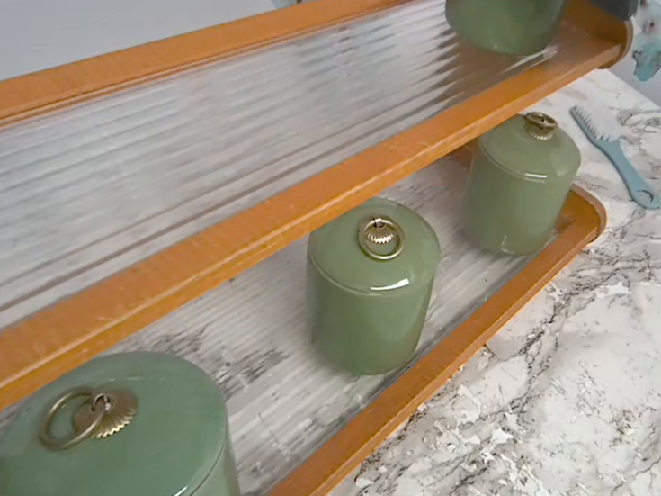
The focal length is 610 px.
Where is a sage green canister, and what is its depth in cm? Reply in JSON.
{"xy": [526, 160], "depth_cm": 41.5}
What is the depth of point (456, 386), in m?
0.40
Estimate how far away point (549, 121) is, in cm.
43.3
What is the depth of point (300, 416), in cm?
36.0
